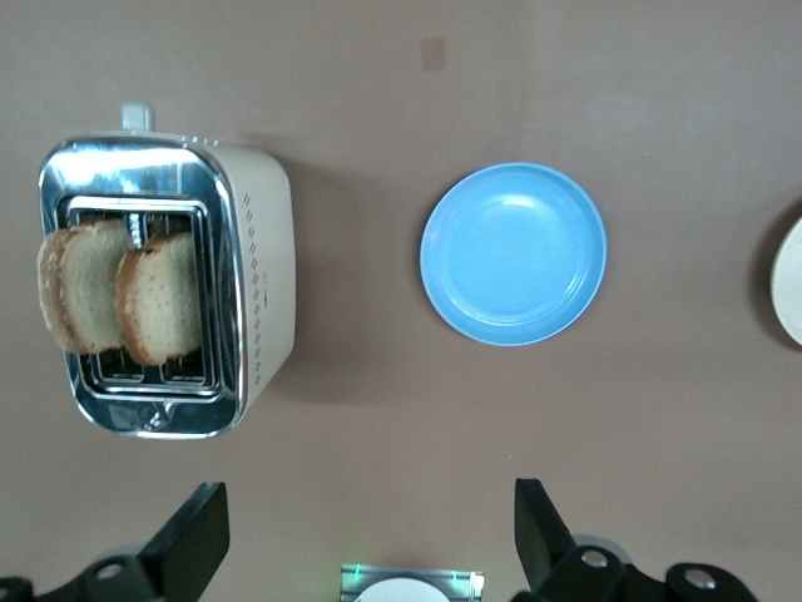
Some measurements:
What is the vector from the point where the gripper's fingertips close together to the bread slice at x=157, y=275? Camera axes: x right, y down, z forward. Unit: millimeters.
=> -176, -86, 199
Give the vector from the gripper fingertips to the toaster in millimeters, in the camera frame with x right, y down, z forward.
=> -168, -153, 191
